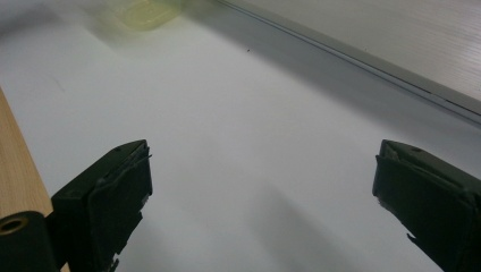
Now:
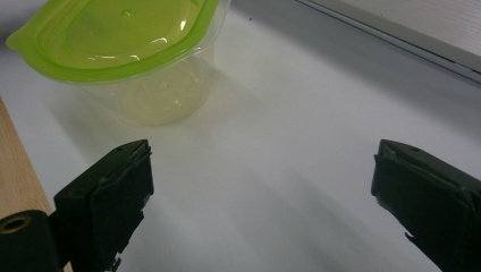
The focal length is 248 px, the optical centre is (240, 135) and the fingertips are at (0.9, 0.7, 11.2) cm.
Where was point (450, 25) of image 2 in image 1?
[427, 61]
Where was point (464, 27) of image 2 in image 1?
[439, 63]
